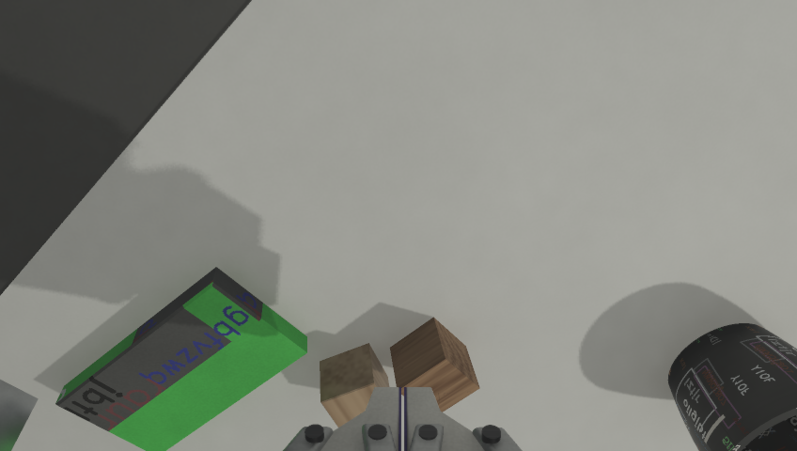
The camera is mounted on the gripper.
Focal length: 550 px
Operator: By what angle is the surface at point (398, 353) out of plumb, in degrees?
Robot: 0
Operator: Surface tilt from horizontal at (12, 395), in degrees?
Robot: 90
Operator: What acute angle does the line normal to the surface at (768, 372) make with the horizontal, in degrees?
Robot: 5
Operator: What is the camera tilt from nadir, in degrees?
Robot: 33
